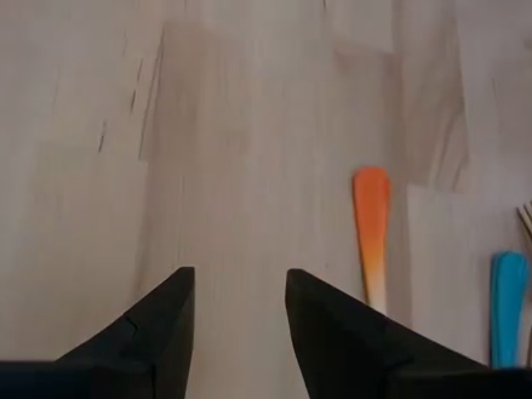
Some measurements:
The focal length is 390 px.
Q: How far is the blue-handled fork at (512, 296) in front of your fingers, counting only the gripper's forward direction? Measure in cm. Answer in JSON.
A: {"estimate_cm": 9.5}
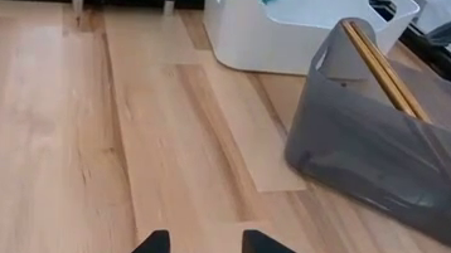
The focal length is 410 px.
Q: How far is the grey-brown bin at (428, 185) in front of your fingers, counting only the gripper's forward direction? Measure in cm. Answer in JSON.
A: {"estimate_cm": 15.2}
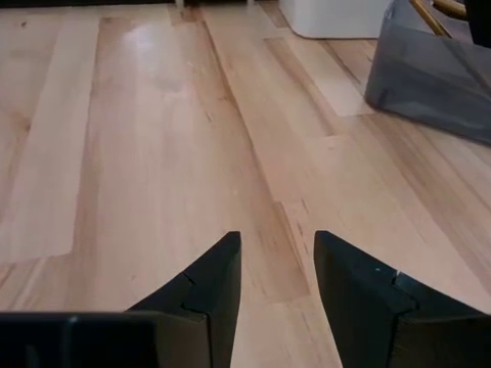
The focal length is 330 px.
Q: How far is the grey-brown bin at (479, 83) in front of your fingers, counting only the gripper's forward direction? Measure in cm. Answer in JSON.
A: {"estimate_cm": 19.3}
